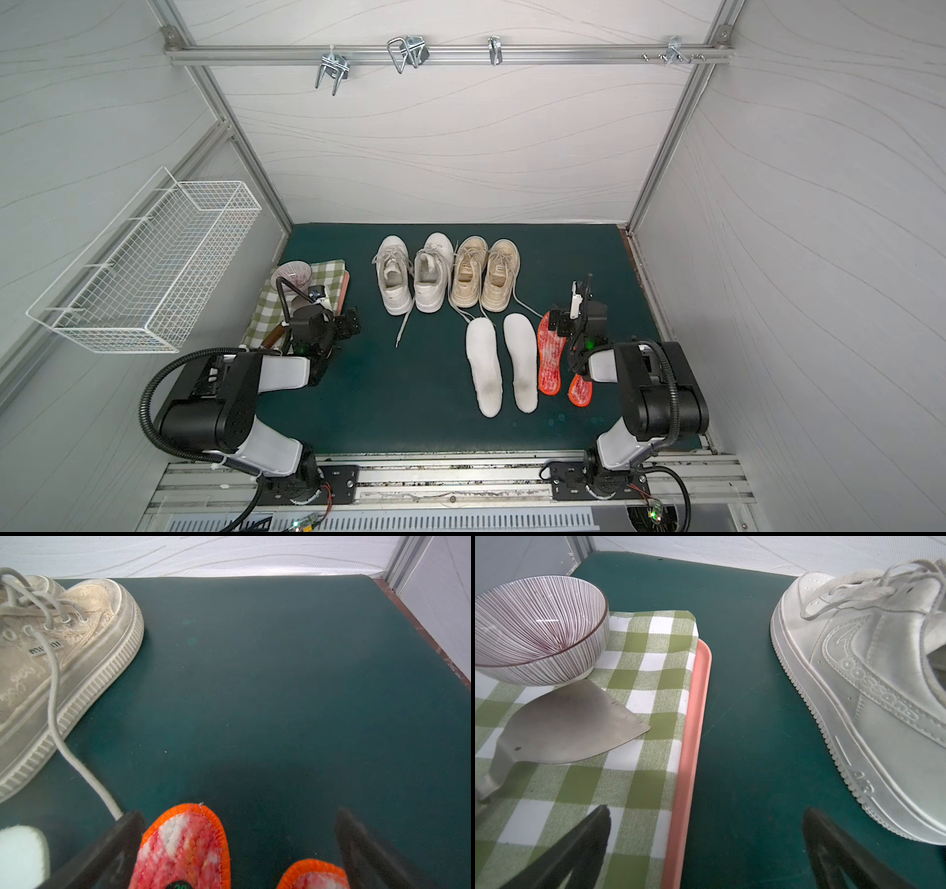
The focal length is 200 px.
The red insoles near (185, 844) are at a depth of 129 millimeters.
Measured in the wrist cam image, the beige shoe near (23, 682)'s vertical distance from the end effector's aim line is 38 millimeters up.
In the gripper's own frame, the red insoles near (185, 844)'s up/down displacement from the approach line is 42 millimeters down.
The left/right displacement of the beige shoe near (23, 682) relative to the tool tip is 162 millimeters left.
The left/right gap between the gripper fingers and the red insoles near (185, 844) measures 31 millimeters left.
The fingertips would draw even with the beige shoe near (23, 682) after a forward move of 81 millimeters.
